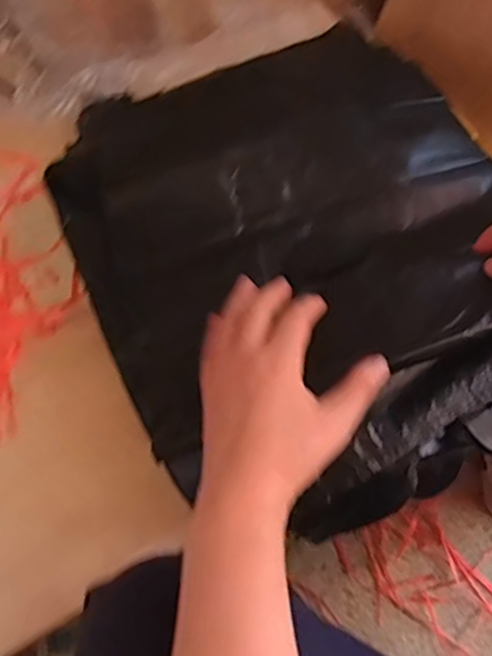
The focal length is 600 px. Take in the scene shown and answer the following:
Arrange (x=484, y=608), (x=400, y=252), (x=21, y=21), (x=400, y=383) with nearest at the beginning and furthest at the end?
(x=400, y=383) → (x=400, y=252) → (x=21, y=21) → (x=484, y=608)

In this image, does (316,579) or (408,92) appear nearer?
(408,92)

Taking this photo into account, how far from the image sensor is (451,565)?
780 mm

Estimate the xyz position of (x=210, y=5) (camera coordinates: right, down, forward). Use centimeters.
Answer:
(-3.9, -36.5, 65.8)

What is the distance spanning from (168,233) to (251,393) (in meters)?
0.201

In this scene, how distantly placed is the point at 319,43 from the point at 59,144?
28.9 centimetres

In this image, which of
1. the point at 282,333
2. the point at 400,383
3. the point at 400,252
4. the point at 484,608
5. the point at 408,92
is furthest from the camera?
the point at 484,608

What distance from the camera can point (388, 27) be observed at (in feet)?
2.359

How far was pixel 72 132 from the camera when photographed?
0.617 metres

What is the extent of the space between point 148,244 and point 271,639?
0.306 m

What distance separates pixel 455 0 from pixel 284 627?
2.078 feet

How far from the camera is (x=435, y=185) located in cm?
48.9

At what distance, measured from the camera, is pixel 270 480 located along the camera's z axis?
331mm

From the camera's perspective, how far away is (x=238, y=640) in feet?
1.020

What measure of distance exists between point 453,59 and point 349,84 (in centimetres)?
18.4

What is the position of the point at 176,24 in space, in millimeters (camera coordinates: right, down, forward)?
(-78, -349, 673)

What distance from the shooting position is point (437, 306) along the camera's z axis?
17.42 inches

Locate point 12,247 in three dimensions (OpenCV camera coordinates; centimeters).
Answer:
(-21.8, -7.8, 59.0)

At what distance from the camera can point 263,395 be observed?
1.136 ft

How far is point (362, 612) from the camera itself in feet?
2.514

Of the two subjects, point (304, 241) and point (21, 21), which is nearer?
point (304, 241)

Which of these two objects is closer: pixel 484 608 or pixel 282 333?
pixel 282 333

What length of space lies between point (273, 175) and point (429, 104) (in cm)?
16.3
